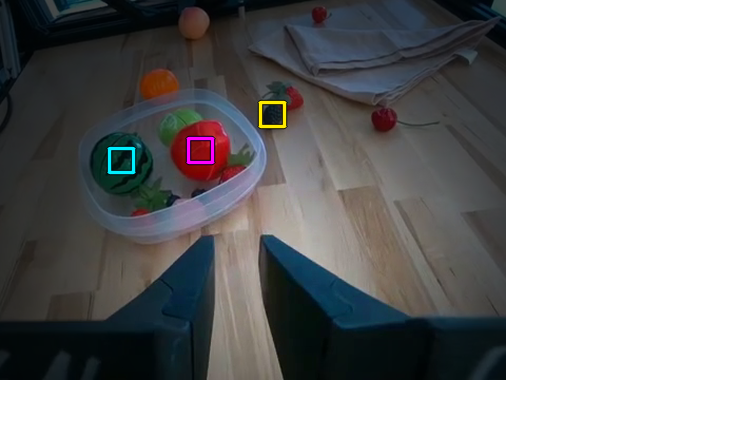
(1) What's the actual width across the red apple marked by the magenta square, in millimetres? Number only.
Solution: 56
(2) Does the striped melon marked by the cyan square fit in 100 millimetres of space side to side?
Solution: yes
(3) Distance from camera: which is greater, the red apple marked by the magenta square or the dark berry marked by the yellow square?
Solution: dark berry
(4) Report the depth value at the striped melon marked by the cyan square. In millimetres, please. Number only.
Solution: 303
